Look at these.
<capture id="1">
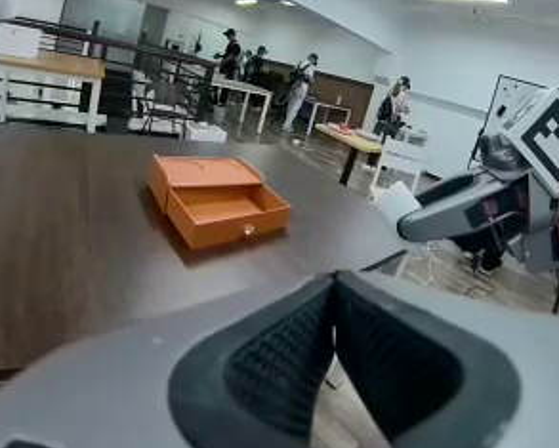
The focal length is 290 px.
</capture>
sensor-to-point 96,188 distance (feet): 2
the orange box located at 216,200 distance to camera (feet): 2
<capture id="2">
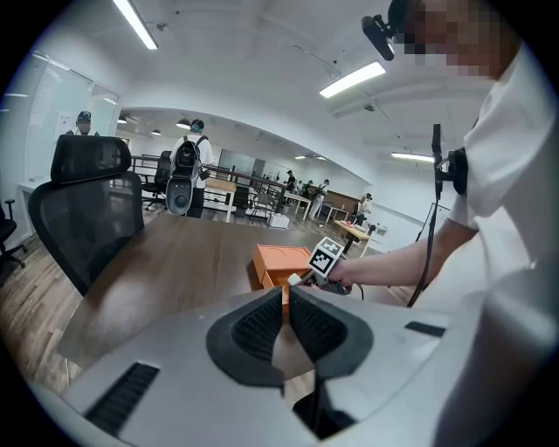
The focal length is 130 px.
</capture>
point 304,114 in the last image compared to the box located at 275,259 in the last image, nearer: box located at 275,259 in the last image
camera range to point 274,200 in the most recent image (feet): 11
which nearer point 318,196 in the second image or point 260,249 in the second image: point 260,249 in the second image
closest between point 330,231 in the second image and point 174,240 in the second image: point 174,240 in the second image
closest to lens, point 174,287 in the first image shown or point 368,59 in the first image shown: point 174,287 in the first image shown
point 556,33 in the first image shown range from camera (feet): 8
